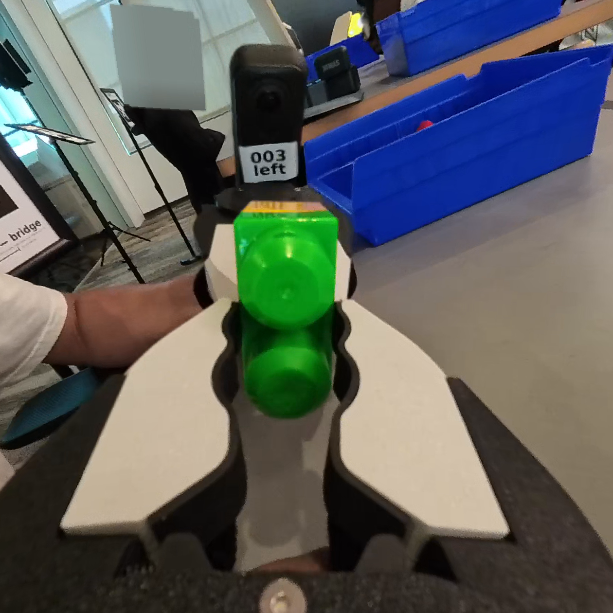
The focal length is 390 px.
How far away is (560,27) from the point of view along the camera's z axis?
72.8 centimetres

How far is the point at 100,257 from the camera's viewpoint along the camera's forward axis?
4047 mm

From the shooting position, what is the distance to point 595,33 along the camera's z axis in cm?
112.1

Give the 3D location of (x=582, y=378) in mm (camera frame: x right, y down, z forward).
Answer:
(156, 42, 229)

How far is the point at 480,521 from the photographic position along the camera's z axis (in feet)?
0.204

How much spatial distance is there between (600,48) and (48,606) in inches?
22.91

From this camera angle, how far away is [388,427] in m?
0.079

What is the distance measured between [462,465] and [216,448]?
1.80 inches

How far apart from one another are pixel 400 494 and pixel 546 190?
467 mm

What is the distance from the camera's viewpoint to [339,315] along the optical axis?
119 millimetres

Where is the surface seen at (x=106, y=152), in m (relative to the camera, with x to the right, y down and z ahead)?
(-2.433, -1.839, 4.772)

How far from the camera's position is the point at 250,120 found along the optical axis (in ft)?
0.818

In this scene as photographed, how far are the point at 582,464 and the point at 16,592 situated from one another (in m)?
0.224

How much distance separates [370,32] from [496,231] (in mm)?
896

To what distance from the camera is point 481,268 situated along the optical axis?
355 mm

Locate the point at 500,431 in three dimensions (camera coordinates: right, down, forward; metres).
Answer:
(0.039, 0.026, 0.079)

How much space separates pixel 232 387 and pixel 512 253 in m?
0.331

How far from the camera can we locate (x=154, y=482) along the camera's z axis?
0.065m
